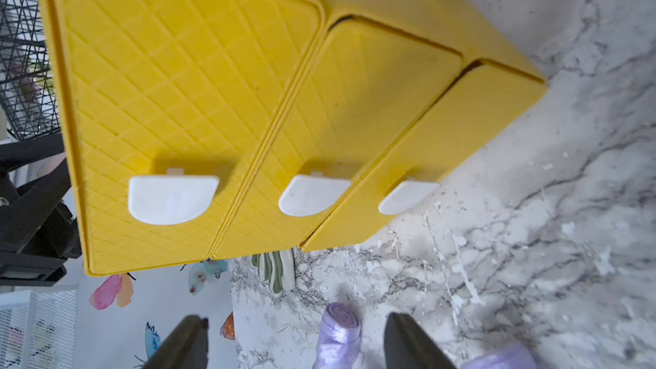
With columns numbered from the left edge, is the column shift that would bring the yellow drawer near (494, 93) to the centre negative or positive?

negative

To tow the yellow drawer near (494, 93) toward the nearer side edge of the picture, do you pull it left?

no

